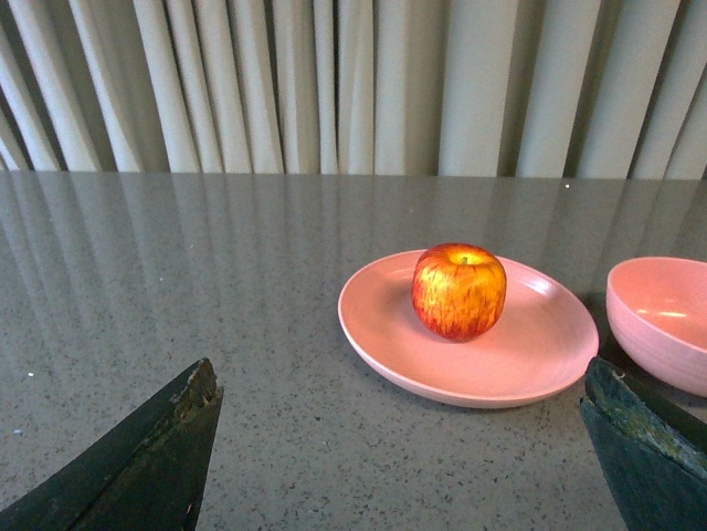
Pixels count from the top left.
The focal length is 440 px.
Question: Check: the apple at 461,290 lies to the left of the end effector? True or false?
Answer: False.

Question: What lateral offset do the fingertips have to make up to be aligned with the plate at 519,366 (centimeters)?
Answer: Roughly 11.2 centimeters to the right for the plate at 519,366.

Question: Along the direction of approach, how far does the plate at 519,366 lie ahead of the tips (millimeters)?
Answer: 163 millimeters more.

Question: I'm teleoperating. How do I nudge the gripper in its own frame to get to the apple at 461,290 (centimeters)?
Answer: In gripper coordinates, the offset from the fingertips to the apple at 461,290 is 6.7 centimeters to the right, 9.7 centimeters down and 18.4 centimeters forward.

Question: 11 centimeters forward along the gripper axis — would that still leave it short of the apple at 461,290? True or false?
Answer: True.

